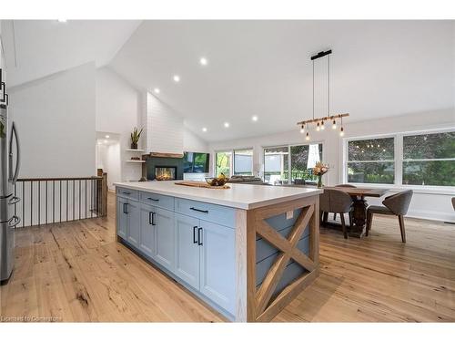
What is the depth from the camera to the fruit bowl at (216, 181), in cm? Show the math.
Edge pixels: (206, 182), (228, 180)
True size parallel to the image plane ≈ 24.8 cm
Size in pixels = √((228 − 206)² + (182 − 180)²) = 22 px
Focal length ≈ 220 px
Depth = focal length × true size ÷ size in pixels = 220 × 24.8 ÷ 22 = 248.0 cm
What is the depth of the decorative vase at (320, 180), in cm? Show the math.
Edge pixels: (320, 174), (320, 187)
True size parallel to the image plane ≈ 23.5 cm
Size in pixels = 187 − 174 = 13 px
Depth = focal length × true size ÷ size in pixels = 220 × 23.5 ÷ 13 = 397.7 cm
